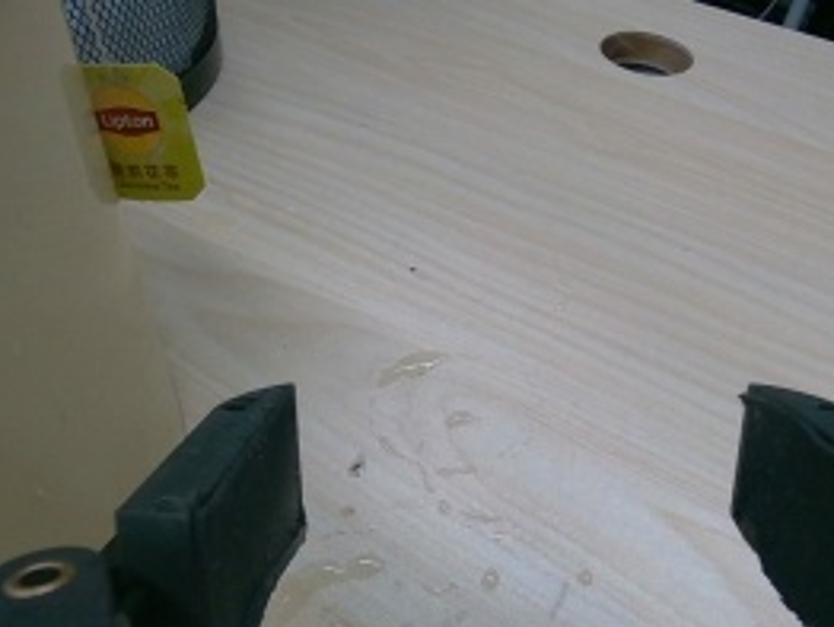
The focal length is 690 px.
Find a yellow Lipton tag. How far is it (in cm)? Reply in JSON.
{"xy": [132, 87], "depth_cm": 14.8}
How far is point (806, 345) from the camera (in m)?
0.236
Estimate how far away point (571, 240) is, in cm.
26.4
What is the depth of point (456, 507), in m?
0.189
